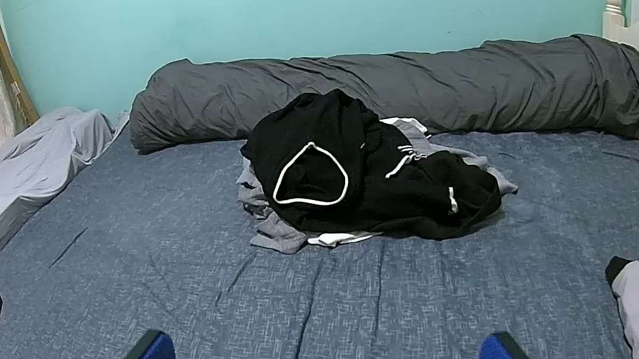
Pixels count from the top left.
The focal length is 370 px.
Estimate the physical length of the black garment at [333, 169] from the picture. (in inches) Somewhere around 18.3 in.
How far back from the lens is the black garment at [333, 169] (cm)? 67.1 cm or so.
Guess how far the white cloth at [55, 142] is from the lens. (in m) I'd estimate 1.172 m.
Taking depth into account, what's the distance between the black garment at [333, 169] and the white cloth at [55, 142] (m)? Looks like 1.265 m.
